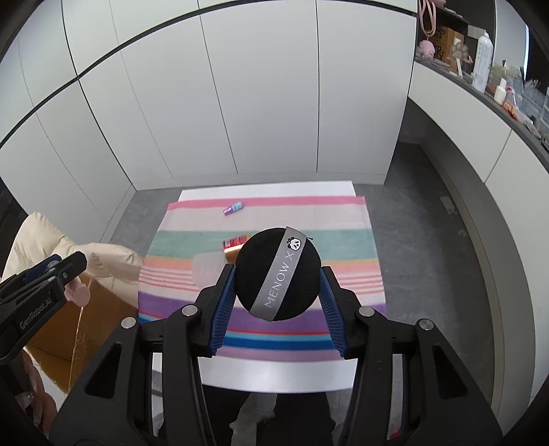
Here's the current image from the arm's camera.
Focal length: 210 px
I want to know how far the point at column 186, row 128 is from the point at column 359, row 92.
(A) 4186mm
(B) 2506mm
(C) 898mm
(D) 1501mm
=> (C) 898mm
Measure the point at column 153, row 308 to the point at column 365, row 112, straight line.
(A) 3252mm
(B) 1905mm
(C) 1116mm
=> (C) 1116mm
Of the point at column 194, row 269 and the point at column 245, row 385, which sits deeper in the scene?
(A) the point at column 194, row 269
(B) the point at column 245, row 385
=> (A) the point at column 194, row 269
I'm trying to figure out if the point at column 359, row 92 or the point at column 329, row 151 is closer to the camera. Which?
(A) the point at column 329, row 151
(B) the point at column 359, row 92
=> (B) the point at column 359, row 92
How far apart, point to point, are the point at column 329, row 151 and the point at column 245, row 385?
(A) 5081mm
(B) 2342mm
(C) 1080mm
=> (C) 1080mm
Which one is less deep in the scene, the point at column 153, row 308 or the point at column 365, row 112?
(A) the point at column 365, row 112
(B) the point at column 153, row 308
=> (B) the point at column 153, row 308
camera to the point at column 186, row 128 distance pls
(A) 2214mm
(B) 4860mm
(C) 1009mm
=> (C) 1009mm
